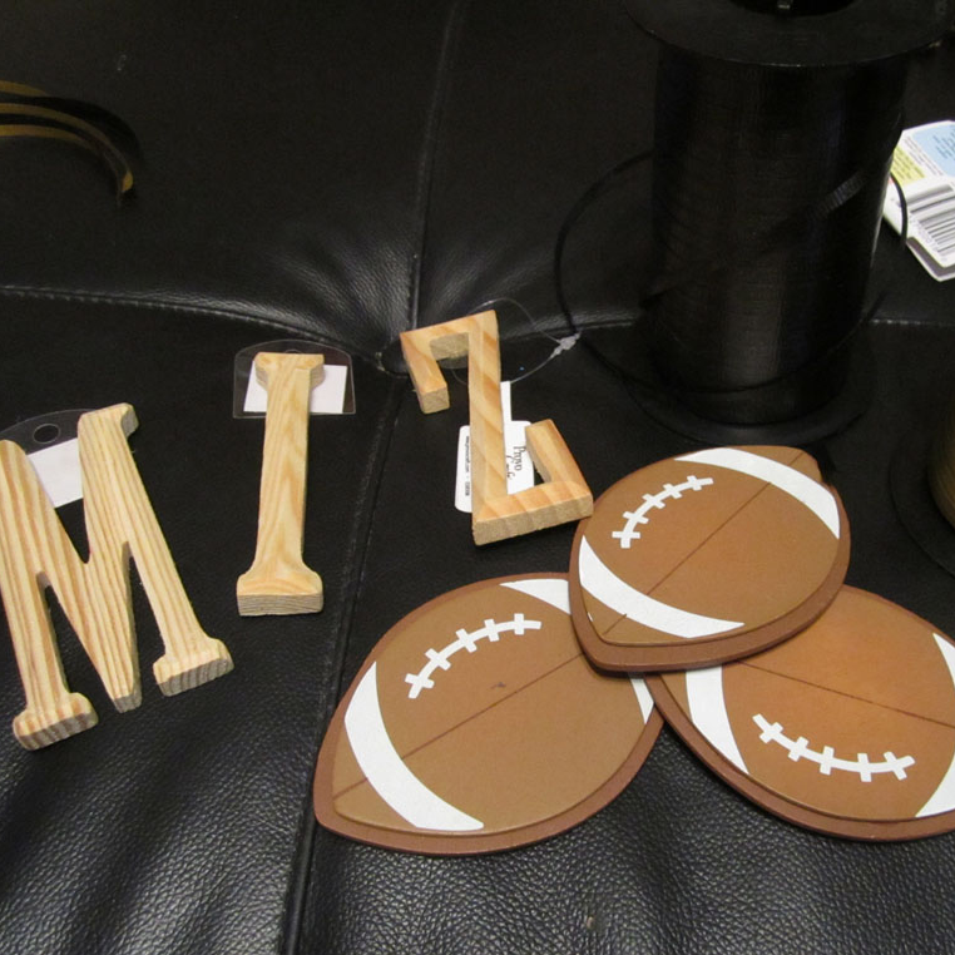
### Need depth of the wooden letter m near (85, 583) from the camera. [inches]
around 18.1 inches

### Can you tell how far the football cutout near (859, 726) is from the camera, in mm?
around 419 millimeters

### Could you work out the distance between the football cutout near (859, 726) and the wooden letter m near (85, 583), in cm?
around 26.5 centimeters

